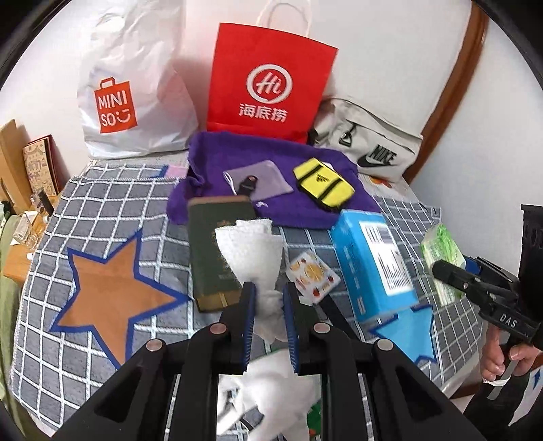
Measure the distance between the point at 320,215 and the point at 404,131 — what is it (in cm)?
40.0

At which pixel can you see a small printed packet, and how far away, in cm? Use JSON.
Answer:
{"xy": [312, 275], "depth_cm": 27.2}

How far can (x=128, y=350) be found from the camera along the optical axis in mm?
163

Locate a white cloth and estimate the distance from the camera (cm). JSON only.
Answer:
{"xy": [253, 251], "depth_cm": 14.4}

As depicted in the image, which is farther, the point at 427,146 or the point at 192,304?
the point at 427,146

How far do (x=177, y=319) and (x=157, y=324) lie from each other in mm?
24

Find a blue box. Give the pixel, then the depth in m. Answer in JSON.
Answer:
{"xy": [373, 261], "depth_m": 0.246}

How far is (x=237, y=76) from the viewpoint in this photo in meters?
0.303

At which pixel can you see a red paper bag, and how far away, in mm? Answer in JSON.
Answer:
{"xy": [268, 81], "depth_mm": 318}

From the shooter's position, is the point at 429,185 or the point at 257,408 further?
the point at 429,185

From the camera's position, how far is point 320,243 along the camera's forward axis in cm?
31.7

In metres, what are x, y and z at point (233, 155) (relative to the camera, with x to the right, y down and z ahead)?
(-0.069, -0.160, 0.394)

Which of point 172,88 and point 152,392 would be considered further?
point 172,88

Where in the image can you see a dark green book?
(214, 251)

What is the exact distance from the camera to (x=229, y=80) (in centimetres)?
31.0

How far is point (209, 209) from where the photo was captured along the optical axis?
22.8 centimetres

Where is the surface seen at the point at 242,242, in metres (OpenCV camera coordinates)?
(-0.018, 0.005, 0.146)

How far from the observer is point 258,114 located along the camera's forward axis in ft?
1.230

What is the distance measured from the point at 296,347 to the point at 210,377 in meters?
0.033

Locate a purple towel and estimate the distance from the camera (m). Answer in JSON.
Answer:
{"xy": [273, 156], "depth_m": 0.423}

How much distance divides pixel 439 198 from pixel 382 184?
0.295m

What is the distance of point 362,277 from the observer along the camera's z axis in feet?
0.807

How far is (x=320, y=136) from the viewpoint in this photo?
45.2cm
